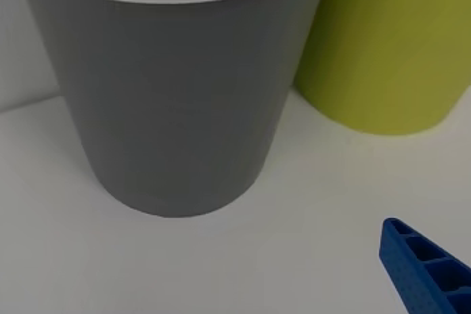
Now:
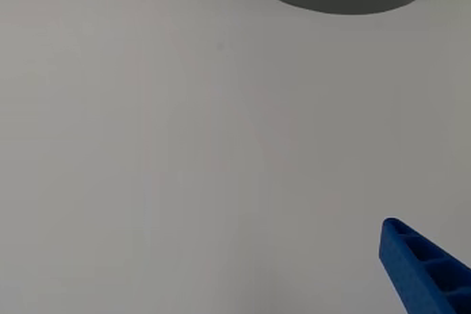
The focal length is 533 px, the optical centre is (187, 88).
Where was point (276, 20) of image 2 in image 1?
[116, 237]
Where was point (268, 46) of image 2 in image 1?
[107, 283]
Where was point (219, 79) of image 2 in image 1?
out of view
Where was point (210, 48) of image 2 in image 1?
[46, 295]
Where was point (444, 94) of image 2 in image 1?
out of view
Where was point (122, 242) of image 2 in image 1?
out of view
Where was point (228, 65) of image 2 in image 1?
out of view
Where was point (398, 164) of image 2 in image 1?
out of view
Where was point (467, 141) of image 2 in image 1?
out of view
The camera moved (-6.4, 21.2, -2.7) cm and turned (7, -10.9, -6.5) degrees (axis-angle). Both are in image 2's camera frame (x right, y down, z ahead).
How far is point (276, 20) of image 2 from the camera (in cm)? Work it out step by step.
Same point in image 1: (116, 237)
Lens distortion: small
Corrected for the turn = (116, 237) rotated by (-7, 10.9, 6.5) degrees = (196, 304)
Disparity in y = 304 − 20 = 284 px
Pixels from centre = 304 − 88 = 216 px
Depth = (focal length × move down − pixels from centre × move ahead) / disparity = (533 × 21.2 − 216 × (-2.7)) / 284 = (11299.6 − (-583.2)) / 284 = 11882.8 / 284 = 41.8 cm
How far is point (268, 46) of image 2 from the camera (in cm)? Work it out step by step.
Same point in image 1: (107, 283)
Lens distortion: small
Corrected for the turn = (107, 283) rotated by (-7, 10.9, 6.5) degrees = (181, 352)
Disparity in y = 352 − 46 = 306 px
Pixels from centre = 352 − 88 = 264 px
Depth = (focal length × move down − pixels from centre × move ahead) / disparity = (533 × 21.2 − 264 × (-2.7)) / 306 = (11299.6 − (-712.8)) / 306 = 12012.4 / 306 = 39.3 cm
